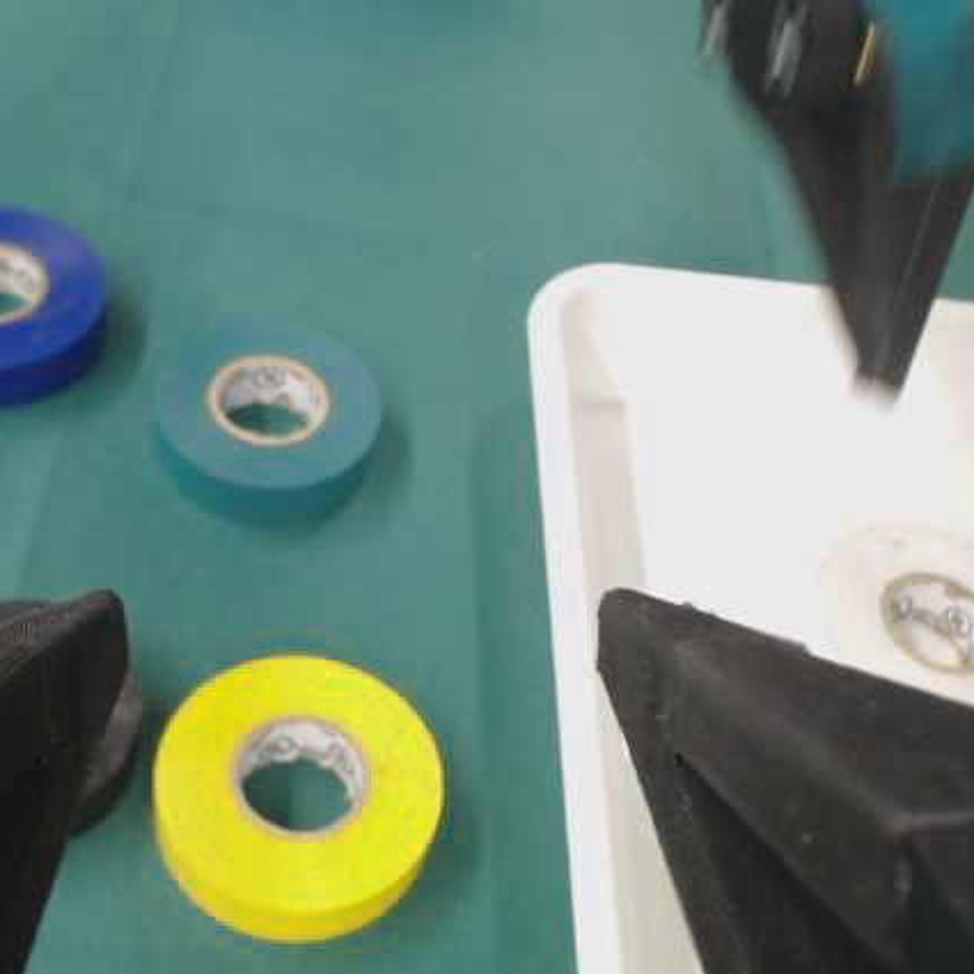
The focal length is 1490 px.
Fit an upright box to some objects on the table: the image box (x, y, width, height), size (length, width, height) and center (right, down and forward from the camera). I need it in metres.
- yellow tape roll: [154, 655, 288, 287]; [0.073, 0.072, 0.018]; [-0.049, 0.081, 0.380] m
- blue tape roll: [156, 323, 227, 200]; [0.068, 0.067, 0.018]; [-0.069, -0.018, 0.461] m

